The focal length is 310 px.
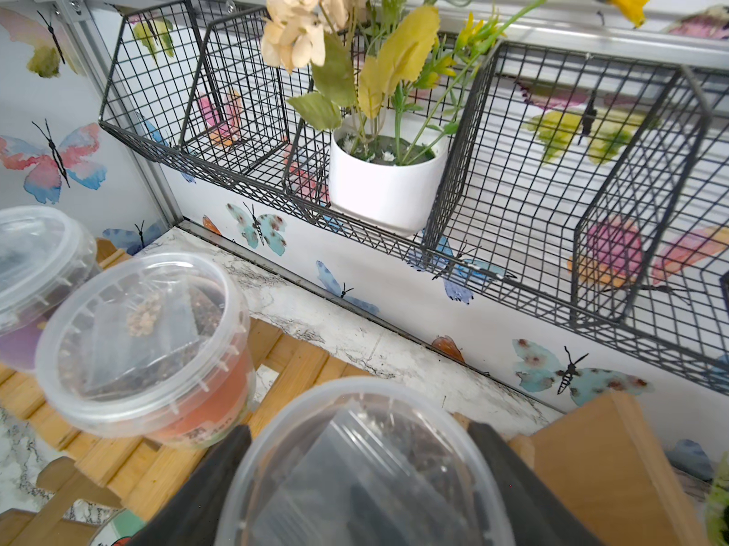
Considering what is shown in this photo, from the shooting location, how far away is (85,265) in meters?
0.140

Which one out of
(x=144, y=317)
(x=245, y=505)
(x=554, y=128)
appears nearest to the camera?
(x=245, y=505)

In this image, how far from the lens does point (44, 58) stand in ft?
1.433

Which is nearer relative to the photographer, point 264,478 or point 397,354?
point 264,478

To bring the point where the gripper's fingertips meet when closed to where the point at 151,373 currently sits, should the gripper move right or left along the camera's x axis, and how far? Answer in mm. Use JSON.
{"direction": "left", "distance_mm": 69}

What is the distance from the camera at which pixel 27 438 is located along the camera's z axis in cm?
38.6

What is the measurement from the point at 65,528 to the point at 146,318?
291 millimetres

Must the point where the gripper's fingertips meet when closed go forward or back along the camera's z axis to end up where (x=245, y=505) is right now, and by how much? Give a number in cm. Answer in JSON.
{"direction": "back", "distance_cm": 2.0}

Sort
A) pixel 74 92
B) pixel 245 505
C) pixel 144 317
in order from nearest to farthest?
pixel 245 505, pixel 144 317, pixel 74 92

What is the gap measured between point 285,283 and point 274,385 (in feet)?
1.391

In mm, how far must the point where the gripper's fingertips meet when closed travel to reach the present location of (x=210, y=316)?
69

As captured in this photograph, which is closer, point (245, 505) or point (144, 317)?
point (245, 505)

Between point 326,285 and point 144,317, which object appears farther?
point 326,285

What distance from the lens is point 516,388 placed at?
472 millimetres

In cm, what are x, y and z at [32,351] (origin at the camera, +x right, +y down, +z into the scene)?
(-15.5, 3.4, 13.7)

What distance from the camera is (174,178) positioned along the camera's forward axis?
2.033 feet

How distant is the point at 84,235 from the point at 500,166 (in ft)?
1.101

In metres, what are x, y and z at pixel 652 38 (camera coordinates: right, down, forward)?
(0.178, -0.136, 0.195)

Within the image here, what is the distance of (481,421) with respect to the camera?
436 mm

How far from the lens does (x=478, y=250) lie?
15.29 inches

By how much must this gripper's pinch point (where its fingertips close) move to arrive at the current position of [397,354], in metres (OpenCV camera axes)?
(0.055, 0.071, 0.399)

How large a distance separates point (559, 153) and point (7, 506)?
69.6cm

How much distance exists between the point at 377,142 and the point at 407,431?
0.201m

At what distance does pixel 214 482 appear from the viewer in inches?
2.87

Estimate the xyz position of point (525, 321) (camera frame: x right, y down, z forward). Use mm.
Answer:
(208, 58, 405)

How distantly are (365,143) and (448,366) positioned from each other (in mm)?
367

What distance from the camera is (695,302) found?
297 mm
